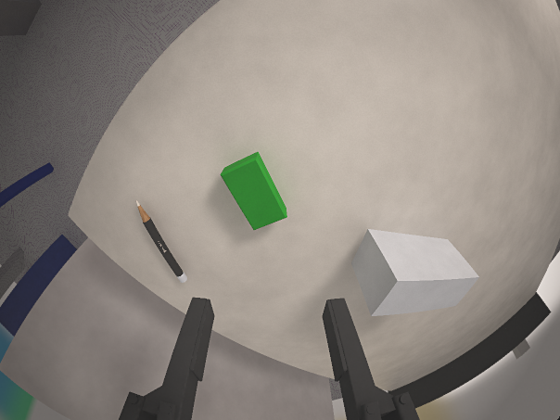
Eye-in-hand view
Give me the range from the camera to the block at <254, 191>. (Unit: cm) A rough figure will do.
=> 13 centimetres
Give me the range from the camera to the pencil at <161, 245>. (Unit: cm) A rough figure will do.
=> 16 centimetres
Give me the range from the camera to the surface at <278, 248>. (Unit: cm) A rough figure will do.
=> 17 centimetres
